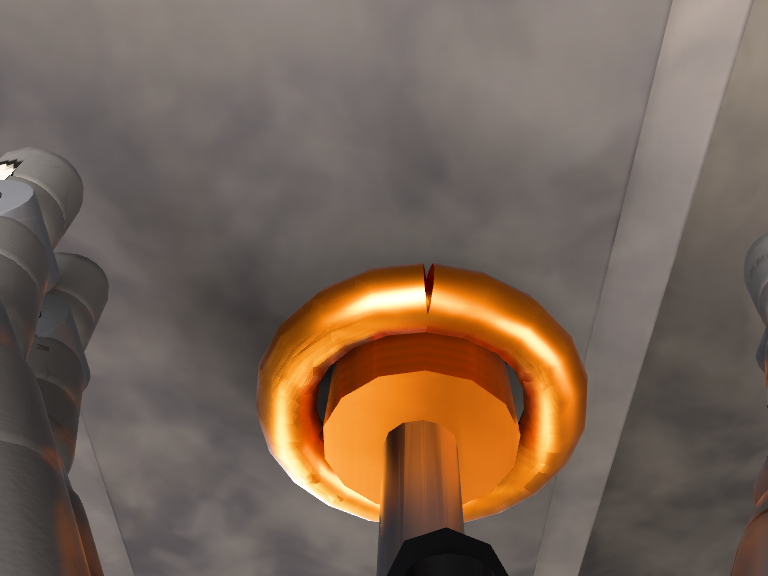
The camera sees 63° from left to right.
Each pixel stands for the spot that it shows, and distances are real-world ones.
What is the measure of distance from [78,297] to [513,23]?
107mm

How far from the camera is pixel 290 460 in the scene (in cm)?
16.3

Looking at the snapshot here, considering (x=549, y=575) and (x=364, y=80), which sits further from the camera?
(x=549, y=575)

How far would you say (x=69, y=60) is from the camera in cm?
14.3

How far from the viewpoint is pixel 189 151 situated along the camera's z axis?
0.505ft

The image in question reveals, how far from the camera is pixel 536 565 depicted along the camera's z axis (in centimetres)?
24.7

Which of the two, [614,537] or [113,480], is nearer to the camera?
[113,480]

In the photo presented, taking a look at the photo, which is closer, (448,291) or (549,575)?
(448,291)

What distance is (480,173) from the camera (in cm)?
15.4

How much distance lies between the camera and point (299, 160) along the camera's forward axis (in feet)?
0.51

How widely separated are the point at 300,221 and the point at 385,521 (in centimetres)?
7.8

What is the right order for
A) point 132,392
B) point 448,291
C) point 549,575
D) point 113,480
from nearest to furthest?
point 448,291 < point 132,392 < point 113,480 < point 549,575

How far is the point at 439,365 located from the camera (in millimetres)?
141

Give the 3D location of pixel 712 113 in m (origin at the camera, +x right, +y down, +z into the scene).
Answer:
(0.079, -0.042, 0.150)

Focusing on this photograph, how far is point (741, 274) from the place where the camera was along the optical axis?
0.19 meters

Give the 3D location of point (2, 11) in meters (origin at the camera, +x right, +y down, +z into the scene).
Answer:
(-0.085, -0.061, 0.138)

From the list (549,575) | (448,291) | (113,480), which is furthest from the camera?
(549,575)

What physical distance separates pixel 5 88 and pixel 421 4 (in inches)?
3.92

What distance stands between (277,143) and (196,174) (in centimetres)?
2.3

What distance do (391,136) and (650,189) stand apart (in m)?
0.07

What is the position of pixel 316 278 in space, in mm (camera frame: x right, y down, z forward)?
(-19, -3, 172)

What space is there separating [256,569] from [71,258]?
16.5 cm

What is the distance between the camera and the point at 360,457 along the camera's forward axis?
15.4 centimetres
